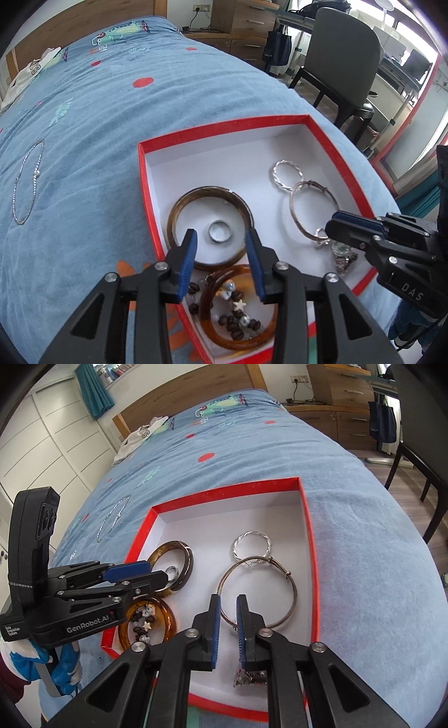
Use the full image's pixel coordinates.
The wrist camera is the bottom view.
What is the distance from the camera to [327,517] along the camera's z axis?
160 millimetres

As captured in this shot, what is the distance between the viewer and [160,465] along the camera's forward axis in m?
0.473

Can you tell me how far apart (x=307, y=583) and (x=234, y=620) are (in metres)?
0.070

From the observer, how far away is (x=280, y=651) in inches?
2.51

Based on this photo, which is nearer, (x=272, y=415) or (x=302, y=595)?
(x=302, y=595)

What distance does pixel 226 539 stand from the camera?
0.193m

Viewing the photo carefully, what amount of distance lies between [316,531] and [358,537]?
4.6cm

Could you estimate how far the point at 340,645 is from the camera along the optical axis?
9.5 cm

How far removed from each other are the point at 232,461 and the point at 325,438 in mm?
274

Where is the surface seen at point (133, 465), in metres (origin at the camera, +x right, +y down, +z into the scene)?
(-0.463, -0.438, 0.671)

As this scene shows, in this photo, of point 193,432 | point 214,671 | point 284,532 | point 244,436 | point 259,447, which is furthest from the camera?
point 193,432

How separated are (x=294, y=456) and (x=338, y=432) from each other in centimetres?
136.3

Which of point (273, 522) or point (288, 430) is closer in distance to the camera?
point (273, 522)

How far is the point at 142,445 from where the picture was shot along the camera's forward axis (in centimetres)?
102.4

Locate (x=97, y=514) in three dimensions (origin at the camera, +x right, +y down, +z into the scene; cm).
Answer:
(-43.2, -13.5, 44.1)

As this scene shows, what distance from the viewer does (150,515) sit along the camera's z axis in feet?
0.735

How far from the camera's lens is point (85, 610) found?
80 mm
